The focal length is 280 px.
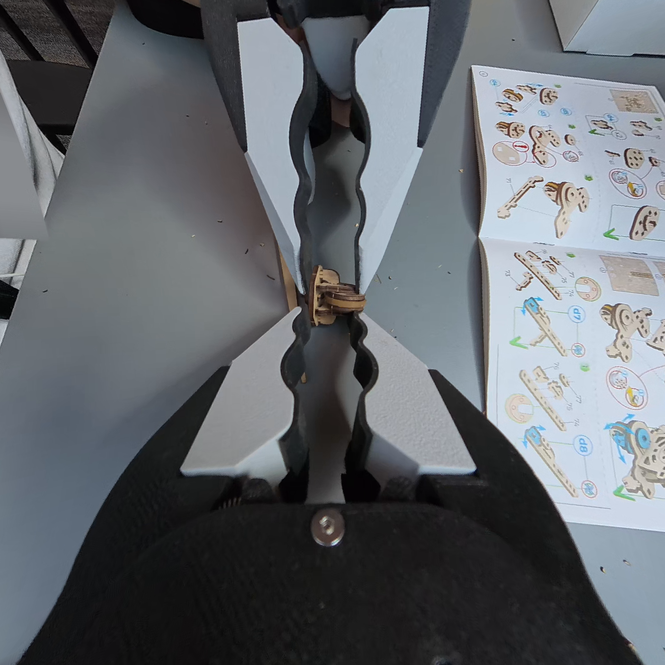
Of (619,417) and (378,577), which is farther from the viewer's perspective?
(619,417)

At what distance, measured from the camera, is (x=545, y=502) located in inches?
2.26

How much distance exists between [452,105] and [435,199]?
86mm

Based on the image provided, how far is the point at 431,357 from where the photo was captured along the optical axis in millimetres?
156

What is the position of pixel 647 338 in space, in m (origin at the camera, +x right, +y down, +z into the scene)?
(0.179, 0.003, 0.158)

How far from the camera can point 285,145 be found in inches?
4.45

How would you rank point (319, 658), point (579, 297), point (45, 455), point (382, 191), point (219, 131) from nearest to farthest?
point (319, 658) < point (382, 191) < point (45, 455) < point (579, 297) < point (219, 131)

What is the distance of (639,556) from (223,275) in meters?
0.255

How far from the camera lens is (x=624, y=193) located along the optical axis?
0.176 m

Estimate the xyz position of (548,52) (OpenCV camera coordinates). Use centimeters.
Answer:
(17.3, -22.5, 22.4)

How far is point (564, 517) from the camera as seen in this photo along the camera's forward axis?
0.136m

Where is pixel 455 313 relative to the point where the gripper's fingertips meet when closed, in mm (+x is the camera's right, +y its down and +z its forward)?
(74, 2, 10)

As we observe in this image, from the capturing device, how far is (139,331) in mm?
154

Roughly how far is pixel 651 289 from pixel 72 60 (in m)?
1.978

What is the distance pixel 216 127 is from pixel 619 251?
27.8cm

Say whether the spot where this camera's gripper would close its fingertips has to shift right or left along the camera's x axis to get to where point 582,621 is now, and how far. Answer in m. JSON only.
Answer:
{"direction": "right", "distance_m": 0.040}

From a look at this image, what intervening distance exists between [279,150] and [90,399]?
0.499ft

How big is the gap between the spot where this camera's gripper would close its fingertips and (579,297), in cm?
14.5

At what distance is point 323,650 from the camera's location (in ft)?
0.124

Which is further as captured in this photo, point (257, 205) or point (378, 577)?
point (257, 205)

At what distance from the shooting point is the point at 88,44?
0.557 metres

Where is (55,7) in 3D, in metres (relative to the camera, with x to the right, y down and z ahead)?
(-0.492, -0.577, 0.495)

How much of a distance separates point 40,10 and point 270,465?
2.276 m

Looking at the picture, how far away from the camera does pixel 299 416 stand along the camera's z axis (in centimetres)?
7.7

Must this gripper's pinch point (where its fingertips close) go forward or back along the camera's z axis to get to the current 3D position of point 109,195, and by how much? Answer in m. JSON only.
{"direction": "forward", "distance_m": 0.022}

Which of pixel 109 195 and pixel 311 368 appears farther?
pixel 109 195

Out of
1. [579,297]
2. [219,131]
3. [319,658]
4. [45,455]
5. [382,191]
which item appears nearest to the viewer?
[319,658]
